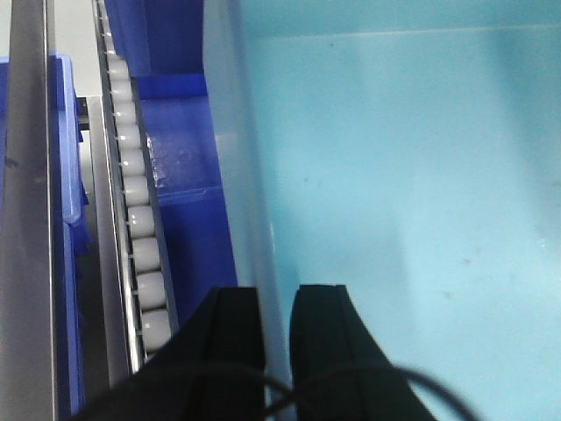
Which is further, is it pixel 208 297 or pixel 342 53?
pixel 342 53

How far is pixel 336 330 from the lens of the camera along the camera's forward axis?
3.45 inches

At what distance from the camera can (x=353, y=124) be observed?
0.208 metres

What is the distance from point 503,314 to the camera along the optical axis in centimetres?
19.8

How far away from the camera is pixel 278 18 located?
20.5 centimetres

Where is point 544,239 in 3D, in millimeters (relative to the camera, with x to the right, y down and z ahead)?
(133, 24, 211)

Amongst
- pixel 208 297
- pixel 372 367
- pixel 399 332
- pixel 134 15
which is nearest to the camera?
pixel 372 367

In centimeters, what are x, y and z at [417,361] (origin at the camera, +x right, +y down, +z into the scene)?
(6.3, 7.3, 18.6)

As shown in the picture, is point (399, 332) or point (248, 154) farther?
point (399, 332)

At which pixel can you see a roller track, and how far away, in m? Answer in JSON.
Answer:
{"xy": [132, 220], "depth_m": 0.418}

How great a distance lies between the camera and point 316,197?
0.659 feet

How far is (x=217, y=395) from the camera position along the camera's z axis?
0.234 ft

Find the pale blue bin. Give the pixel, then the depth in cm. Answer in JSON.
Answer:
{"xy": [394, 175], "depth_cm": 20.5}

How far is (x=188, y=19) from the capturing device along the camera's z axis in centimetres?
41.5

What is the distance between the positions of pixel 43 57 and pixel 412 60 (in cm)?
39.2

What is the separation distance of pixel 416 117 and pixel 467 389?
124 millimetres

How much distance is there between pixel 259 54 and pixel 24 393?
0.260m

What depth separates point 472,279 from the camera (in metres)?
0.200

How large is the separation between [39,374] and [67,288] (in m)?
0.077
